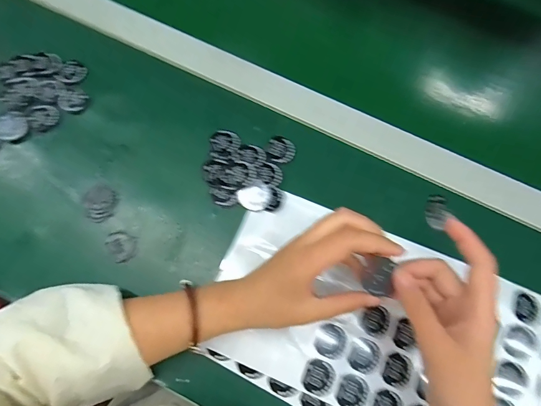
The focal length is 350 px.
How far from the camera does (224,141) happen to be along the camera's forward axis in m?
0.38

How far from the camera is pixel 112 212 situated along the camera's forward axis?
0.36 m

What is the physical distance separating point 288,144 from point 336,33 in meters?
0.52

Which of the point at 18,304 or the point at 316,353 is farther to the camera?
the point at 316,353

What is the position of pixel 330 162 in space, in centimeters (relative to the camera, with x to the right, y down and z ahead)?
(8.3, -5.6, 47.8)

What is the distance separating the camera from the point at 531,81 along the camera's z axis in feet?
4.75

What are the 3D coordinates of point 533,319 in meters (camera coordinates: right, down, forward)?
(0.251, 0.111, 0.333)

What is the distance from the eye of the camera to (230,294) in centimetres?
28.5

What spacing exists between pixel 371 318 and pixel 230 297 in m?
0.14

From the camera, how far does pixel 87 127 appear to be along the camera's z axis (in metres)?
0.38

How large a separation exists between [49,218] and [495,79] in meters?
1.81

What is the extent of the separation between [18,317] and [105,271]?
8.0cm

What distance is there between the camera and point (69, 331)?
27.6cm

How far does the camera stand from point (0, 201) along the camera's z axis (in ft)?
1.26

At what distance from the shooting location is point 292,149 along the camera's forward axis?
381 mm

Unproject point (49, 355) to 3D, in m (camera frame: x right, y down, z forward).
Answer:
(-0.169, 0.117, 0.267)

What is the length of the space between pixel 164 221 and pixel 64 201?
10.6 centimetres

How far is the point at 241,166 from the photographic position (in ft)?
1.19

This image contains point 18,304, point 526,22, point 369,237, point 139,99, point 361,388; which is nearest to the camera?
point 369,237

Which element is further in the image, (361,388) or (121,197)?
(121,197)

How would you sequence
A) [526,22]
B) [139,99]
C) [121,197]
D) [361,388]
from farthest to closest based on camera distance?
[526,22] → [139,99] → [121,197] → [361,388]

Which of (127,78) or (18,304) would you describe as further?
(127,78)

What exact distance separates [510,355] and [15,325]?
0.43m
